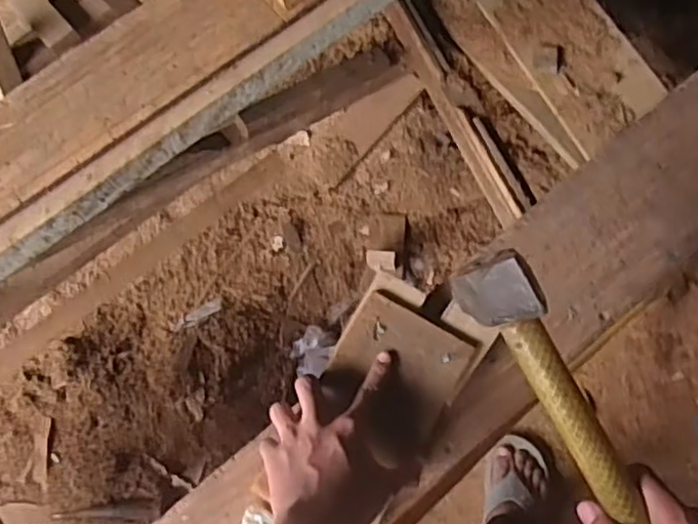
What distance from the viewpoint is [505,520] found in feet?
3.888

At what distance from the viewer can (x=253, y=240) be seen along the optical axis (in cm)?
143.7

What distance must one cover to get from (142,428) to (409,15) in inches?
36.17

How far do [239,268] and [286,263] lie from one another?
0.317ft

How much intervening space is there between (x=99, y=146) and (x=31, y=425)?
829 millimetres

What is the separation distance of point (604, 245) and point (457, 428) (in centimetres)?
23.4

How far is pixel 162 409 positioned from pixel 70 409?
0.601 ft

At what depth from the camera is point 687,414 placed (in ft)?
4.416

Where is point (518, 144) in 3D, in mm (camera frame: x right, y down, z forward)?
(352, -245, 1443)

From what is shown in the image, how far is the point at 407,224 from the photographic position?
4.646 ft

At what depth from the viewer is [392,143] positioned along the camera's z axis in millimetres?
1466

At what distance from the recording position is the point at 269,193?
1.492 metres

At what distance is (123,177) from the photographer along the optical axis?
800 mm

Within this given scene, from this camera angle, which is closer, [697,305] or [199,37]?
[199,37]

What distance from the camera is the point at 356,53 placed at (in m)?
1.060

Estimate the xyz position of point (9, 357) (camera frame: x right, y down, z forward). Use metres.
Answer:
(-0.500, 0.140, 1.032)

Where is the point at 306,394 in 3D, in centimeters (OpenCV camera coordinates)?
(-3.7, 11.6, 61.8)

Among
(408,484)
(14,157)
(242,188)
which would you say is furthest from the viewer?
(242,188)

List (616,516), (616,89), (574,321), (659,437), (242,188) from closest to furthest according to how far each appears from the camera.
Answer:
1. (616,516)
2. (574,321)
3. (616,89)
4. (242,188)
5. (659,437)

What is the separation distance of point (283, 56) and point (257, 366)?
74.3cm

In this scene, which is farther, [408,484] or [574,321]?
[574,321]

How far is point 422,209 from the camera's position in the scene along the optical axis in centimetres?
141.9
